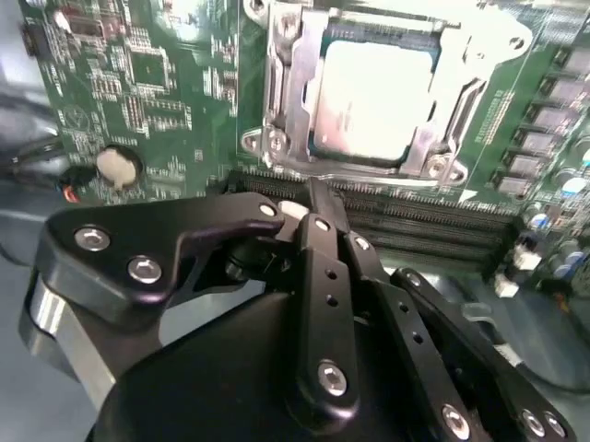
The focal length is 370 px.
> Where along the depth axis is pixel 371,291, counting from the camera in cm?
10.0
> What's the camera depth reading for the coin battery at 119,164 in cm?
18.0
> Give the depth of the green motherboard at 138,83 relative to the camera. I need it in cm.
16.0
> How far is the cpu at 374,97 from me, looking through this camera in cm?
14.2
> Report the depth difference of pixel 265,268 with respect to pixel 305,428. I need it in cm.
5.2
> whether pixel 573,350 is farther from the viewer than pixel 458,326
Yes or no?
yes
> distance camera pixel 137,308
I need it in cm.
6.6
